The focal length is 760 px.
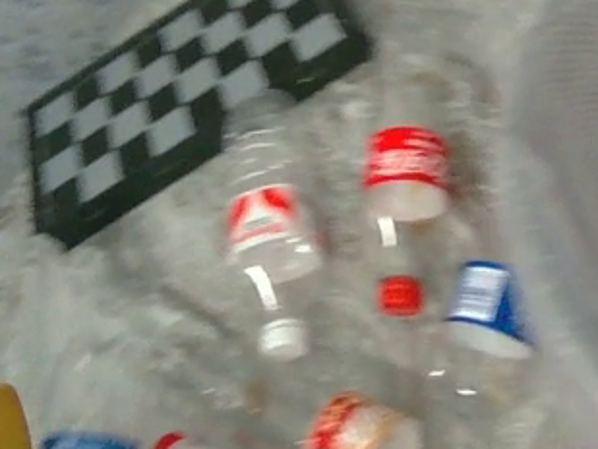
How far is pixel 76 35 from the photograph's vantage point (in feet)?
2.999

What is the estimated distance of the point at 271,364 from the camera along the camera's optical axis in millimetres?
585

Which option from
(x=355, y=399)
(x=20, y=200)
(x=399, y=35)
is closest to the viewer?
(x=355, y=399)

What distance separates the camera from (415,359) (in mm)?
529

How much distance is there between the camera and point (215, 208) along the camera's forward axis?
2.250 feet

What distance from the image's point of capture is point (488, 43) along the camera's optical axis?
0.615 meters

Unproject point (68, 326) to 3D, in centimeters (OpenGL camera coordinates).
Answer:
(-20.2, -8.8, -71.0)

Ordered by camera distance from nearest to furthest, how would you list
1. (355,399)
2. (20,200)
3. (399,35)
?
1. (355,399)
2. (399,35)
3. (20,200)

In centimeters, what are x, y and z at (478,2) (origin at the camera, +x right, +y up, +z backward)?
(15.9, 19.5, -64.0)

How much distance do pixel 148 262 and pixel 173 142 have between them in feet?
0.356

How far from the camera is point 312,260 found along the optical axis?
0.585 meters

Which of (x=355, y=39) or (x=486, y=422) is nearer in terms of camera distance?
(x=486, y=422)

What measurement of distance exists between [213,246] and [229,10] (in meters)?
0.241

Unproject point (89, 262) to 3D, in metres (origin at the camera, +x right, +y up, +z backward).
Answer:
(-0.192, -0.033, -0.734)

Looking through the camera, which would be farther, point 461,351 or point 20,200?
point 20,200

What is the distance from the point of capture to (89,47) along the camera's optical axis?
3.056 feet

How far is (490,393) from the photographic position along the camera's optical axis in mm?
492

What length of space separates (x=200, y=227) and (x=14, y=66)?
13.73 inches

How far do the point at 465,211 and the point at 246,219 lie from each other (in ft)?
0.534

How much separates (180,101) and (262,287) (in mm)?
227

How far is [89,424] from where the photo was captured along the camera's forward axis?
646mm

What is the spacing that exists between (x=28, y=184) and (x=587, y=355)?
0.669 meters

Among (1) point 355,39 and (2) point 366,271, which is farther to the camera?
(1) point 355,39
